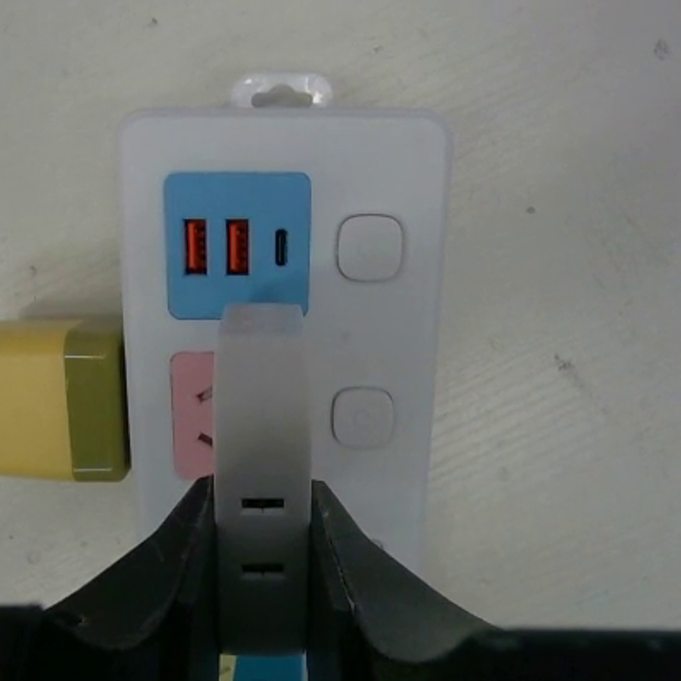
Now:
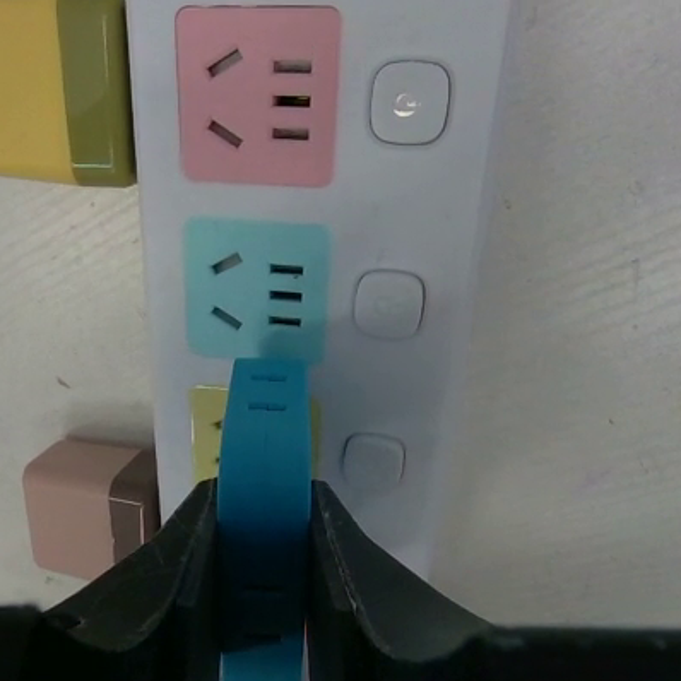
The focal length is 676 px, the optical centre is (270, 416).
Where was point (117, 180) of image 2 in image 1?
moved
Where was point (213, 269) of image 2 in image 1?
moved
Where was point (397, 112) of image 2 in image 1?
moved
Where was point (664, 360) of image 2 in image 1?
hidden
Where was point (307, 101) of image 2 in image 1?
moved
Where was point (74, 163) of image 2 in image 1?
moved
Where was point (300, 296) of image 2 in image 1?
moved
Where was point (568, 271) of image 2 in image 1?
hidden
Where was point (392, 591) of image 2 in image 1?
on the gripper
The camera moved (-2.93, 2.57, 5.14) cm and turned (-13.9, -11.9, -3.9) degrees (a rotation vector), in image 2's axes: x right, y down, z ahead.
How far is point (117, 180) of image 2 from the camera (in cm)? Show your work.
Same point in image 1: it moved, so can't triangulate
Depth by eye ≈ 15.3 cm
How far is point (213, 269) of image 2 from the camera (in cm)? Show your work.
Same point in image 1: it moved, so can't triangulate
Depth by eye ≈ 15.3 cm
